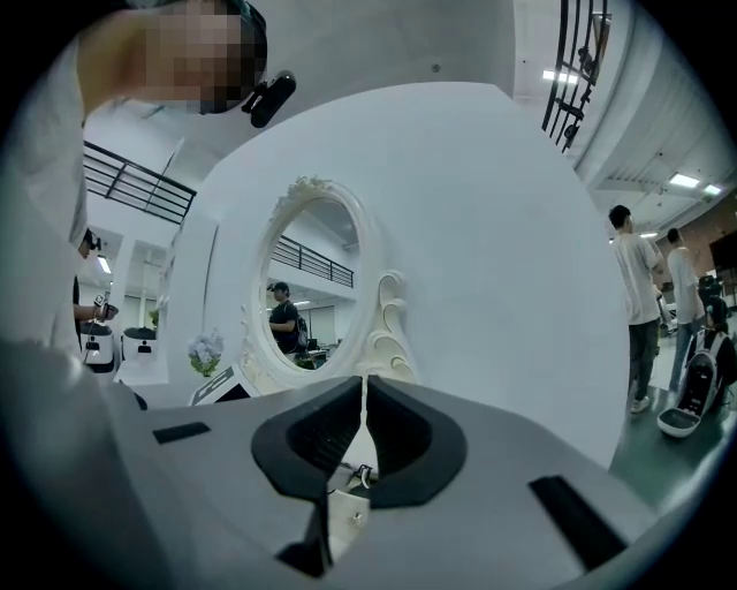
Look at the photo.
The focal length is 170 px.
<question>Give the depth of the spot at pixel x=465, y=175 relative to the camera.
[1] 86 millimetres
[2] 774 millimetres
[3] 372 millimetres
[4] 179 millimetres</question>
<answer>3</answer>
<question>Give me the depth of the spot at pixel x=364, y=235.
[1] 199 millimetres
[2] 414 millimetres</question>
<answer>2</answer>
<question>From where this photo was taken, how far away is the spot at pixel x=526, y=348?
[1] 186 millimetres
[2] 431 millimetres
[3] 656 millimetres
[4] 283 millimetres</question>
<answer>4</answer>
<question>Looking at this photo, what's the depth of the spot at pixel x=381, y=265?
[1] 388 millimetres
[2] 1254 millimetres
[3] 2253 millimetres
[4] 698 millimetres</question>
<answer>1</answer>
<question>Estimate, in the real 3D scene, the distance from the spot at pixel x=440, y=222 to the spot at pixel x=381, y=265.
[1] 78 millimetres
[2] 53 millimetres
[3] 116 millimetres
[4] 171 millimetres</question>
<answer>4</answer>
<question>How far does the spot at pixel x=386, y=318 lie from the point of view of this shot?
[1] 550 millimetres
[2] 366 millimetres</question>
<answer>2</answer>
<question>Is the spot at pixel x=483, y=278 less than 200 millimetres out from the lens?
[1] No
[2] Yes</question>
<answer>1</answer>
<question>Let me know the depth of the spot at pixel x=440, y=222.
[1] 1976 millimetres
[2] 650 millimetres
[3] 1133 millimetres
[4] 373 millimetres</question>
<answer>4</answer>
